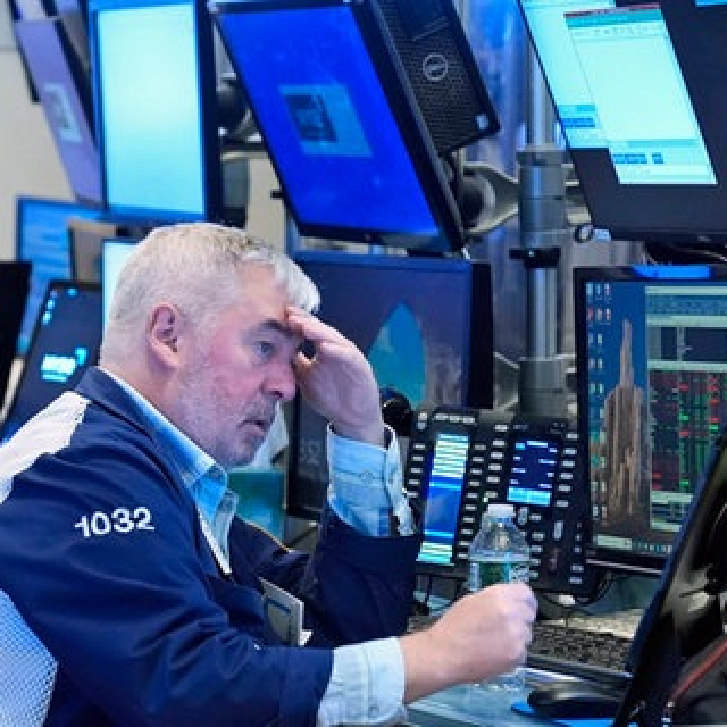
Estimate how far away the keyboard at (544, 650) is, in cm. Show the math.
Edges: (410, 620), (627, 661)
Physical size ~ 29.4 cm
Size in the image = sqrt((627 - 410)**2 + (661 - 620)**2) = 221 px
Focal length ~ 2170 px
Depth = focal length * physical size / size in the image = 2170 * 29.4 / 221 = 288.7 cm
